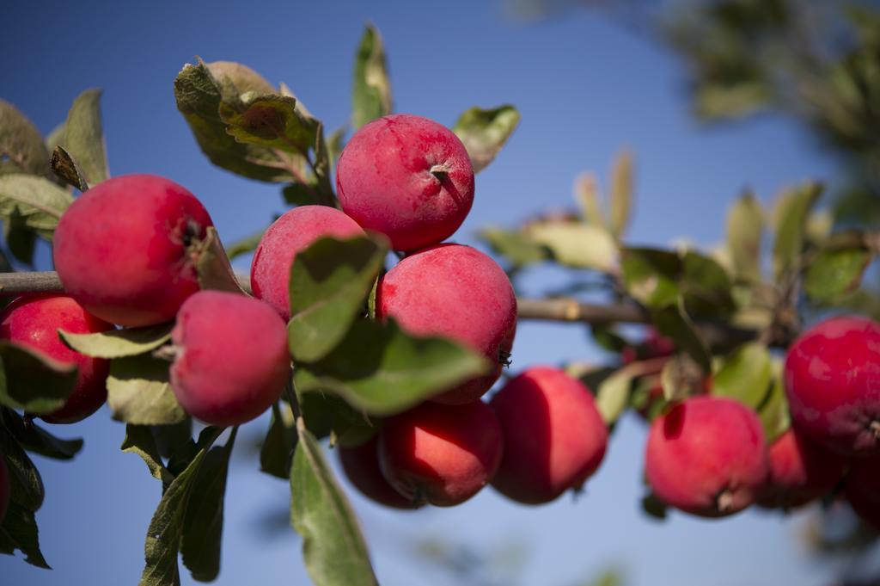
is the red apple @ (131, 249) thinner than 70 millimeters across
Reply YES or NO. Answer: YES
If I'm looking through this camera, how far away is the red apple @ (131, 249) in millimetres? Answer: The estimated depth of the red apple @ (131, 249) from the camera is 303 millimeters.
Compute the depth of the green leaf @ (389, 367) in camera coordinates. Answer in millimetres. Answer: Relative to the camera, the green leaf @ (389, 367) sits at a depth of 284 millimeters.
